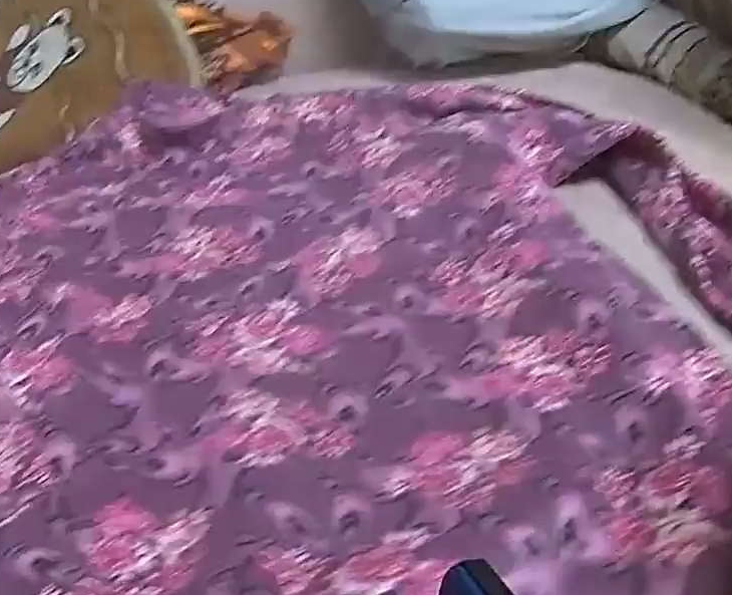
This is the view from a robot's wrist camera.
Question: Report the point-to-point distance between point (x=623, y=356) and point (x=297, y=444).
[a] 28.2 cm [b] 13.1 cm [c] 19.3 cm
Answer: c

Question: What is the distance between the camera and point (x=409, y=158)?
[a] 49.5 cm [b] 24.9 cm [c] 98.3 cm [d] 195.4 cm
Answer: a

Question: Need depth of point (x=623, y=356) from the camera.
[a] 33.5 cm [b] 20.8 cm
Answer: a

Question: From this vantage point, how far off is point (x=253, y=81)?
[a] 70.1 cm [b] 45.8 cm
Answer: a

Question: How far off is point (x=169, y=582) from whoever took this picture?
[a] 11.9 cm [b] 22.6 cm [c] 81.7 cm [d] 43.0 cm
Answer: b

Question: I need to know: is point (x=23, y=43) nearer the camera than point (x=297, y=444) is?
[a] No [b] Yes
Answer: a

